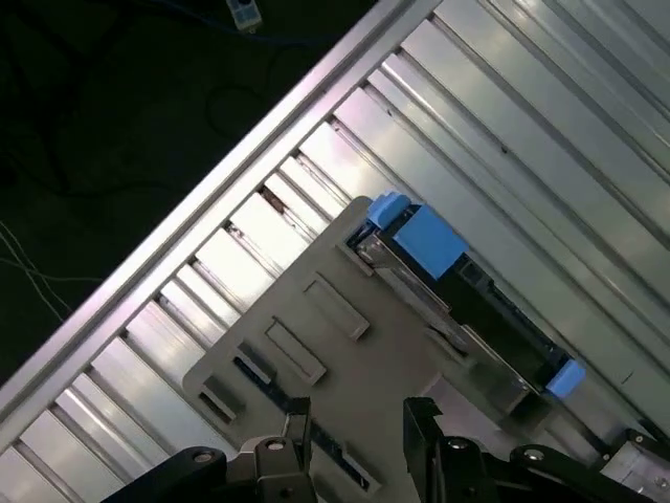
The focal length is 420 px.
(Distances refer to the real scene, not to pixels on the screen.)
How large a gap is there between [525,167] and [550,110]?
0.05 meters

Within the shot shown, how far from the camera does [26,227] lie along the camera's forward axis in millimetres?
1144

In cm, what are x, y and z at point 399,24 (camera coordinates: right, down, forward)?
(5.5, -18.9, 33.7)

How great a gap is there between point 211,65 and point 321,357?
107.9cm

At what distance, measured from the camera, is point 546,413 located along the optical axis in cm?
28.6

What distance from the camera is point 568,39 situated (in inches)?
13.34

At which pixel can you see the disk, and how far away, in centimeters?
[461, 294], 17.7 centimeters

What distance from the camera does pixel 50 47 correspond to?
113.8cm

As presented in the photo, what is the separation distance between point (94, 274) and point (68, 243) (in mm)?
112

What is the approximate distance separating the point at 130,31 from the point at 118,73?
4.78 inches

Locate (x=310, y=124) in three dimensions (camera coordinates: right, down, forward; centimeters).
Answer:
(-1.8, -10.6, 33.5)

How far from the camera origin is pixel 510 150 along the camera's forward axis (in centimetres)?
33.7

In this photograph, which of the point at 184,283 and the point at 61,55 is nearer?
the point at 184,283

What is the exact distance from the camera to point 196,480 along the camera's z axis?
101mm

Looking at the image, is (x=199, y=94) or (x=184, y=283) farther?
(x=199, y=94)

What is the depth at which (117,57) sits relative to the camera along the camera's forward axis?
3.750 feet

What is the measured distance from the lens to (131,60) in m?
1.14
